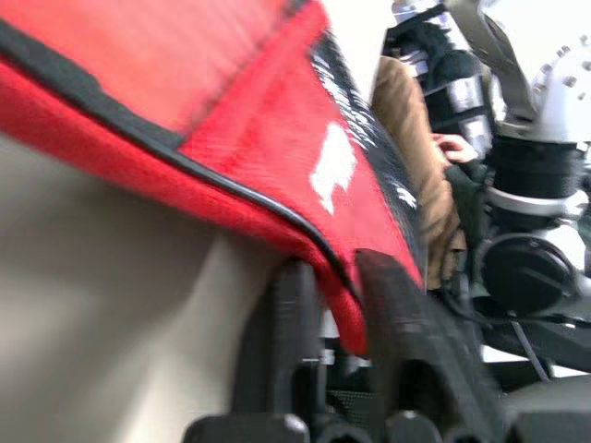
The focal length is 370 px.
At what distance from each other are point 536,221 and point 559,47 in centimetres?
10.8

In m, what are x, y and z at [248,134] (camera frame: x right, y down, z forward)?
(-0.012, -0.023, 0.092)

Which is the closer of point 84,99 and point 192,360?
point 84,99

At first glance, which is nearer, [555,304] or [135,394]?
[135,394]

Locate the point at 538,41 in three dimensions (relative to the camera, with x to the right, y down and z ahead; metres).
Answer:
(0.129, -0.096, 0.190)

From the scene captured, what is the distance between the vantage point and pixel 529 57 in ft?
0.633

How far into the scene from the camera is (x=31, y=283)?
0.080 metres

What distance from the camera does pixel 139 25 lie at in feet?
0.298

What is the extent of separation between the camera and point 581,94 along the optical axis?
0.646ft

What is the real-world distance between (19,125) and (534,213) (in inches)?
10.80

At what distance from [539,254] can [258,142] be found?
0.232m

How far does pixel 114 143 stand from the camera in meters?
0.069

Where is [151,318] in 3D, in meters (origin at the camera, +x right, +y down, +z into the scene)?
(-0.039, 0.026, 0.098)

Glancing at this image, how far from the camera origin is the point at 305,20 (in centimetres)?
14.5

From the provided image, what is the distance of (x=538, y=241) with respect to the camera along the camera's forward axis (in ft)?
0.795

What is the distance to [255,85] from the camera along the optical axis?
104 mm

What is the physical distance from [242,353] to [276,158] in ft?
0.165

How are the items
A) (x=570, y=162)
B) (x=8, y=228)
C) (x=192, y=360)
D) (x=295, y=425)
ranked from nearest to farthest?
(x=295, y=425), (x=8, y=228), (x=192, y=360), (x=570, y=162)

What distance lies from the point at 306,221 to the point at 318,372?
3.5 centimetres

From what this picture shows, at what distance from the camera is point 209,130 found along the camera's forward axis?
0.274 feet

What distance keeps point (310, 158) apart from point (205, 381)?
0.074 m

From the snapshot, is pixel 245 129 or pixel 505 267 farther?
pixel 505 267

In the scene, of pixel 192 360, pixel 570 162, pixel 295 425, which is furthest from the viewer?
pixel 570 162
